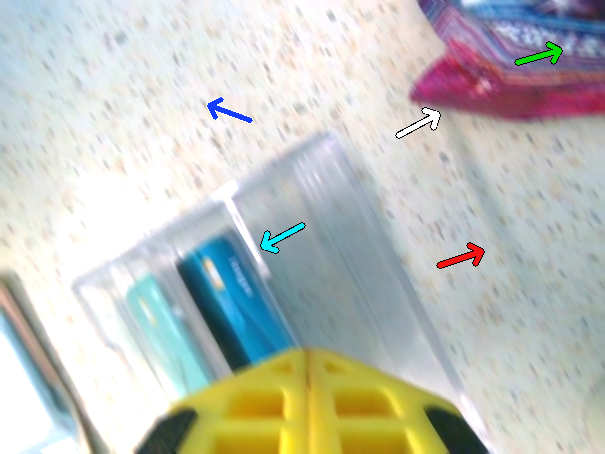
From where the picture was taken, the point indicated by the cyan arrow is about 161 mm away.
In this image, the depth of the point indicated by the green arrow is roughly 110 mm.
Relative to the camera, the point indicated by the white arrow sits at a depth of 149 mm.
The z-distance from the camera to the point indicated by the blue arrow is 159 mm.
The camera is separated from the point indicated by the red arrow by 152 mm.
